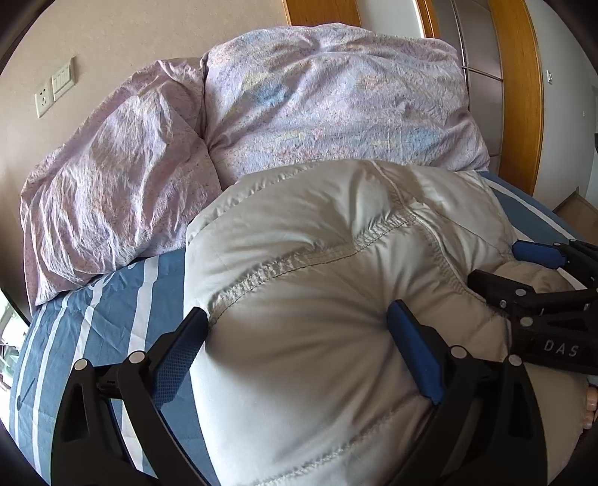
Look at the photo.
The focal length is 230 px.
Which sits closer to the camera, the quilt at <336, 97> or point <371, 248>, in this frame?
A) point <371, 248>
B) the quilt at <336, 97>
Answer: A
Please verify whether the lens is less than 0.73m from point <404, 104>.
A) Yes
B) No
Answer: A
Give the depth of point <235, 413> relative to the camera.
A) 0.08m
B) 0.59m
C) 0.30m
D) 0.15m
Answer: A
how far the quilt at <336, 97> from point <404, 104>
A) 0.22m
B) 0.11m
C) 0.03m
D) 0.06m
Answer: B
which one is more distant point <375, 313> or point <395, 68>
A) point <395, 68>
B) point <375, 313>
Answer: A
